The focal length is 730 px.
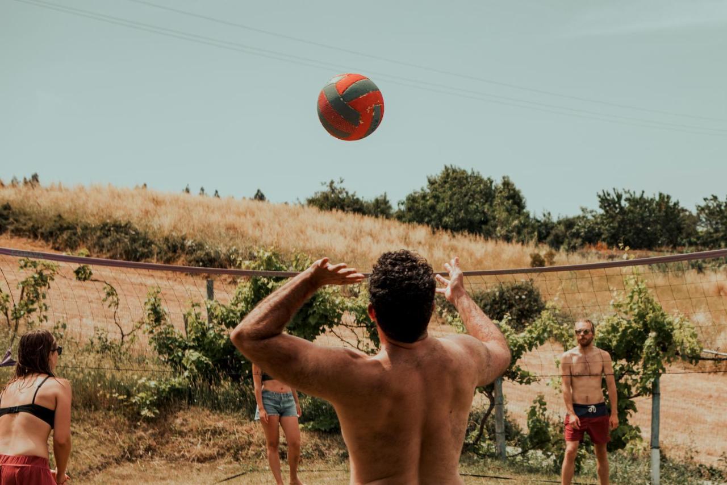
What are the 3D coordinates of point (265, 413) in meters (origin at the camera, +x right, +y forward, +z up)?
(-1.01, 7.48, -1.76)

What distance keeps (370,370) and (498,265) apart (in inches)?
968

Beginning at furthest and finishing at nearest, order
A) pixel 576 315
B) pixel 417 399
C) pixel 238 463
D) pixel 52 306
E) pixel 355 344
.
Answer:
pixel 576 315 → pixel 52 306 → pixel 355 344 → pixel 238 463 → pixel 417 399

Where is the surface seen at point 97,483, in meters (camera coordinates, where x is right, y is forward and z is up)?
(-3.02, 8.27, -2.73)

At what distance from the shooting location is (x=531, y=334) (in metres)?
9.48

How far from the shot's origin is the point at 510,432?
1022 cm

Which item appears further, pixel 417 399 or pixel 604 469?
pixel 604 469

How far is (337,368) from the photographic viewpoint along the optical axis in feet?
8.19

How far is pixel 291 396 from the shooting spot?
7.55 m

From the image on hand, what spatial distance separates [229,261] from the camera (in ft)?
70.1

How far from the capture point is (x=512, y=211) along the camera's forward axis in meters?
45.3

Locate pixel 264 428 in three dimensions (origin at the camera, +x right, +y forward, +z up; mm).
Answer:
(-1022, 7559, -1933)

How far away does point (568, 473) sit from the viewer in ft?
25.4

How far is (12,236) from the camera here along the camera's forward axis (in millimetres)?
22000

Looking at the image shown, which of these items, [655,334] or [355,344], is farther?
[355,344]

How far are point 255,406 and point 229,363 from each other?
0.74 meters

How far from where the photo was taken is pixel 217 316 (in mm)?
10406

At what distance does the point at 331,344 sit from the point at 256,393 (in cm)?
407

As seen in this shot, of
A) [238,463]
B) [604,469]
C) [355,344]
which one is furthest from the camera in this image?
[355,344]

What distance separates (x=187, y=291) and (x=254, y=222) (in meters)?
7.39

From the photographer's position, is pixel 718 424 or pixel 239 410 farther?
pixel 718 424

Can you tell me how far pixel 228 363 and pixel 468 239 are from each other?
20.9 m

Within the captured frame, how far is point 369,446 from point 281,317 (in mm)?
573
